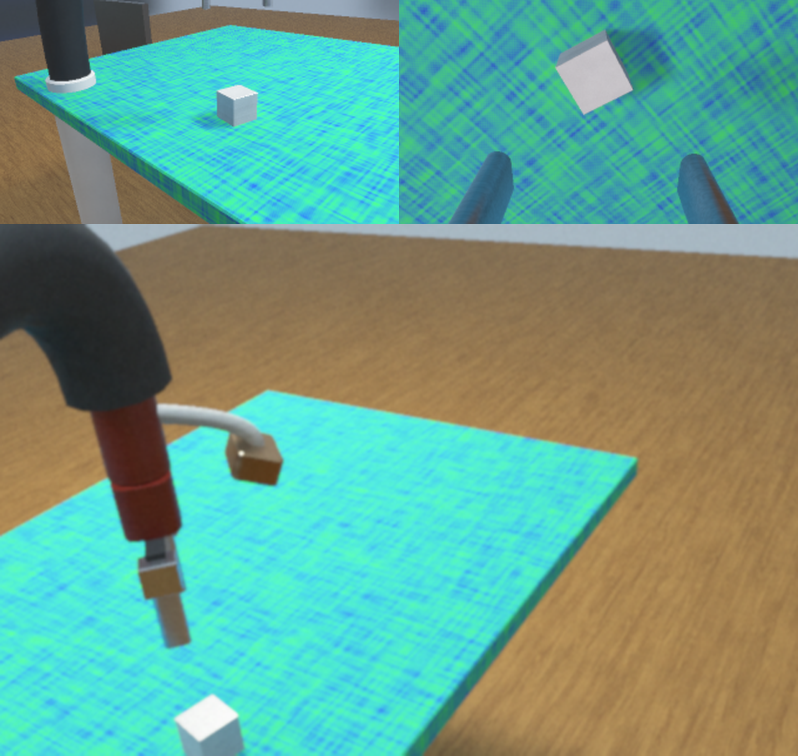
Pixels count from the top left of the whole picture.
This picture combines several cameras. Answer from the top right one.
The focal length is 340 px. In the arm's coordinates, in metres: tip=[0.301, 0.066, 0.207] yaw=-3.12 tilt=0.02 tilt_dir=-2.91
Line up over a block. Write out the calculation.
Block: pixel (594, 72)
Going straight down, the gripper lands at: (594, 84)
Gap right in the image ~ -0.001 m
Gap up in the image ~ 0.009 m
Image right, in the arm's axes = (cos(yaw), sin(yaw)) = (cos(-3.12), sin(-3.12)) = (-1.000, -0.022)
Image up, in the arm's axes = (-sin(yaw), cos(yaw)) = (0.022, -1.000)
Move = gap right * image right + gap up * image up = -0.001 * (-1.000, -0.022) + 0.009 * (0.022, -1.000) = (0.001, -0.009) m
Target = tip + move = (0.301, 0.066) + (0.001, -0.009) = (0.302, 0.057) m
Distance to move = sqrt(0.001**2 + (-0.009)**2) = 0.009 m
Lined up already (within 0.02 m)? 0.009 < 0.02, so yes
